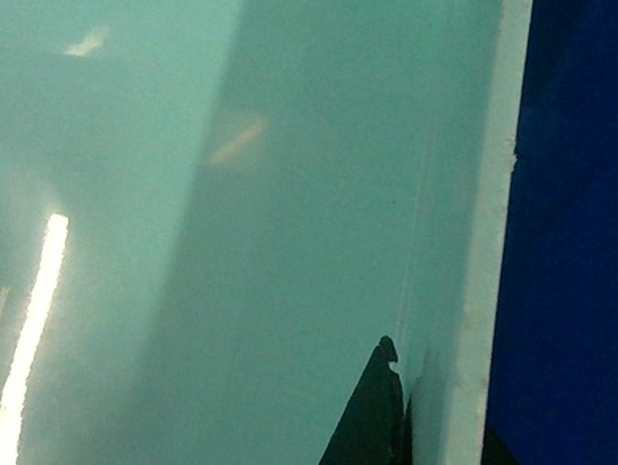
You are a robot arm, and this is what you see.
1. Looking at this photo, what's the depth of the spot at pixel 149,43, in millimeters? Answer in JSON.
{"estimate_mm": 189}
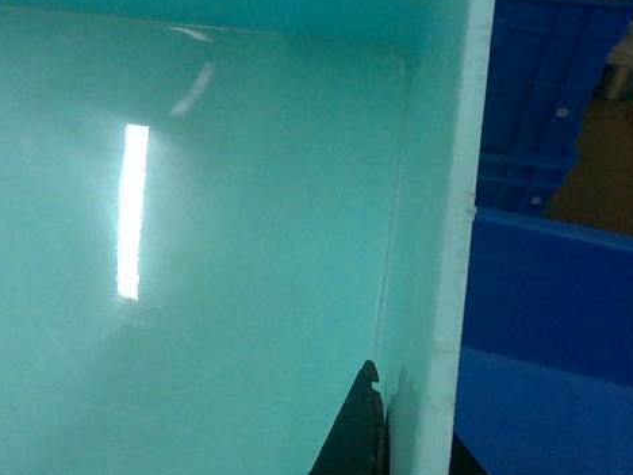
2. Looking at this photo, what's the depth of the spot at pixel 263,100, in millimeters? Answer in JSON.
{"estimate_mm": 183}
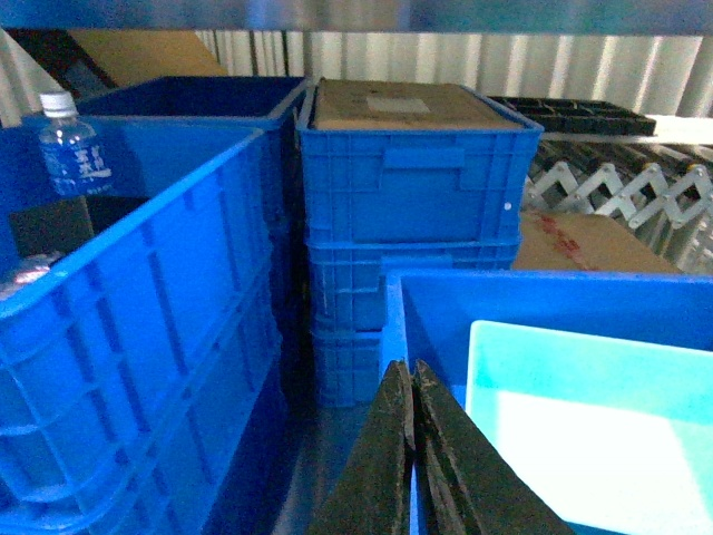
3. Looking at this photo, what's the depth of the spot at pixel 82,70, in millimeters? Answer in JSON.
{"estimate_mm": 971}
